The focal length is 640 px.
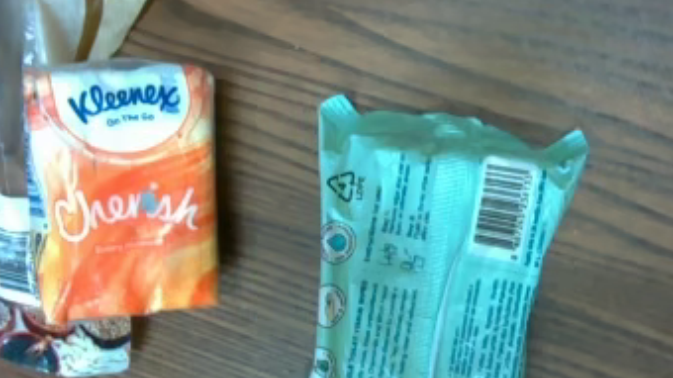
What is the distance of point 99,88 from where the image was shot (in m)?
0.187

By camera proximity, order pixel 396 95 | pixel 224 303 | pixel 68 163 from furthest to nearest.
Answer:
1. pixel 224 303
2. pixel 396 95
3. pixel 68 163

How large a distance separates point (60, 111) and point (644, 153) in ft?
0.559

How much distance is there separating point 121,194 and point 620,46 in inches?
6.05

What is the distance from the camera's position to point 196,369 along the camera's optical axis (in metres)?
0.235

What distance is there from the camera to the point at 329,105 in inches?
7.90

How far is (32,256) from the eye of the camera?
19.9cm

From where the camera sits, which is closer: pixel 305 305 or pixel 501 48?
pixel 501 48

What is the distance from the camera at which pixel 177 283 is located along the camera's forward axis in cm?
20.1

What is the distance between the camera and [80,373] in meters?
0.227

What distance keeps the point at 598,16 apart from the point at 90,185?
0.156m

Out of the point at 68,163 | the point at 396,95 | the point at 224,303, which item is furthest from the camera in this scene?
the point at 224,303

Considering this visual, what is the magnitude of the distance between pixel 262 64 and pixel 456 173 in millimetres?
76

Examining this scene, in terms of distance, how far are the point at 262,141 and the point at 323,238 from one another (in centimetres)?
4.7

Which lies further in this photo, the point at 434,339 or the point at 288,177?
the point at 288,177

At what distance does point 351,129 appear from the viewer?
0.199 metres

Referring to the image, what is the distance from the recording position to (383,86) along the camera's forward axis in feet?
0.680

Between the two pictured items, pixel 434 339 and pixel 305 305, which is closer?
pixel 434 339

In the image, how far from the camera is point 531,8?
194 millimetres

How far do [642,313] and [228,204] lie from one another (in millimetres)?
141

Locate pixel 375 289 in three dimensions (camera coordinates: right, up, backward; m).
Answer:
(0.012, -0.030, -0.189)

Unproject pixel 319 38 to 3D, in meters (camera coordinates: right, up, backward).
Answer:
(-0.005, 0.048, -0.211)

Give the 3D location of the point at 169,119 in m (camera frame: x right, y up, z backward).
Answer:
(-0.048, 0.020, -0.193)
